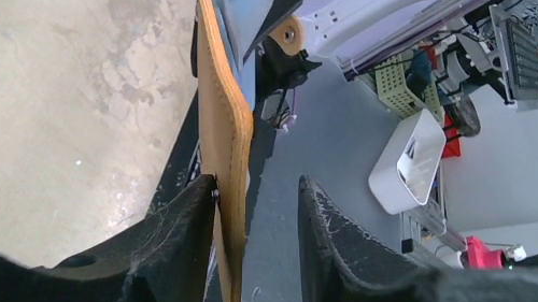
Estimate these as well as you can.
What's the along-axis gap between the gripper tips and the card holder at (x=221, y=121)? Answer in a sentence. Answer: For the fingertips to be even with the card holder at (x=221, y=121), the arm must advance 0.007 metres.
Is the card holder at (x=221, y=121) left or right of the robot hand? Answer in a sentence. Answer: To center on the card holder at (x=221, y=121), the arm must translate left.
